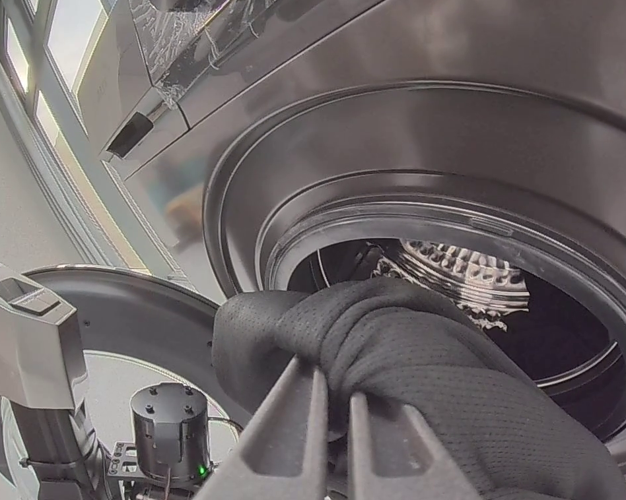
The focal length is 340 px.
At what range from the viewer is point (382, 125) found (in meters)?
0.15

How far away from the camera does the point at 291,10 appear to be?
4.92 inches

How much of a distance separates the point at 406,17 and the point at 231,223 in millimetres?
221

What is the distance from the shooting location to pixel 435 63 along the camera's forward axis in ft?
0.38

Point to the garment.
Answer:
(434, 395)

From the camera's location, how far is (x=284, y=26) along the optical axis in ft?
0.44

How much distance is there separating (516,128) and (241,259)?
0.26 meters

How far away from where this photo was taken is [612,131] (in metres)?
0.10

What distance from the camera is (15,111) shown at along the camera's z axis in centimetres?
253.4

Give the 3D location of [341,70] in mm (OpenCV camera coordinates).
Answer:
(12, -79, 138)

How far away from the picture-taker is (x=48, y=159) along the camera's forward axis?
9.115 ft

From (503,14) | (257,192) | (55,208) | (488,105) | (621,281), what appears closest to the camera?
(503,14)

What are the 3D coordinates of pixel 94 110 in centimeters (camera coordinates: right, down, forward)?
(-23.2, -13.4, 30.2)

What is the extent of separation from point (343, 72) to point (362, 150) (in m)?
0.04

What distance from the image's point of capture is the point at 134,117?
249 millimetres

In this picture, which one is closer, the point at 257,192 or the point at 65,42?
the point at 257,192

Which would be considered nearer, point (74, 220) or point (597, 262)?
point (597, 262)

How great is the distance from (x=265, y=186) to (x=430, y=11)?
15.9 cm
